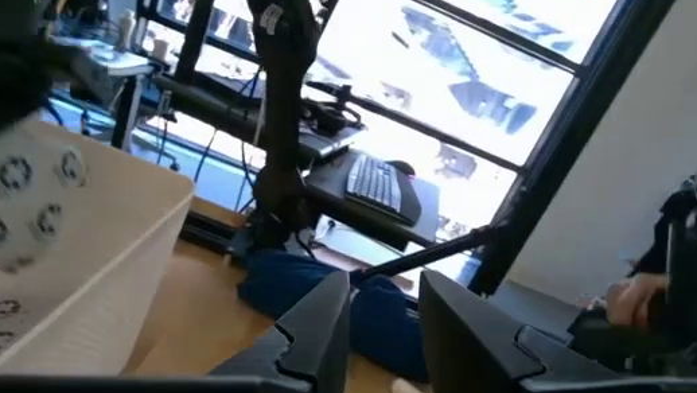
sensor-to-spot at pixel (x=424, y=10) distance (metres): 3.18
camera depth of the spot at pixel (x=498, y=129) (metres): 3.39
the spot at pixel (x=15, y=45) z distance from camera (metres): 0.29
